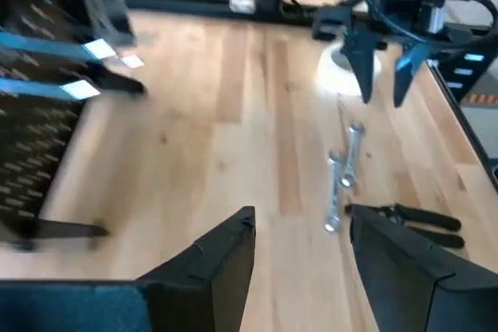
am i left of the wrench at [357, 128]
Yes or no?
Yes
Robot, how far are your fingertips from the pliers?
Approximately 0.340 metres
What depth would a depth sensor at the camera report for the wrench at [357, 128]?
Approximately 0.507 metres
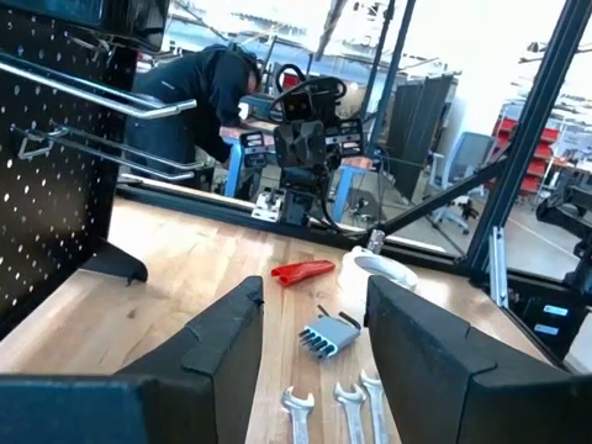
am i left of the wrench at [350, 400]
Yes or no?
Yes
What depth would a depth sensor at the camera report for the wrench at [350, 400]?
Approximately 0.363 metres
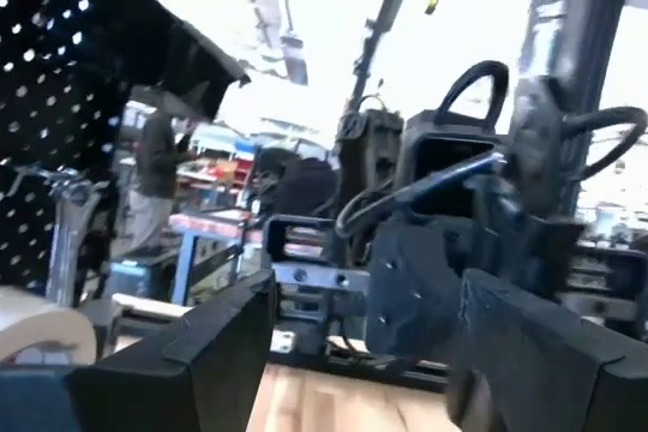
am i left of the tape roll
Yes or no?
No
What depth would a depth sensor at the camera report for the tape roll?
Approximately 0.179 metres
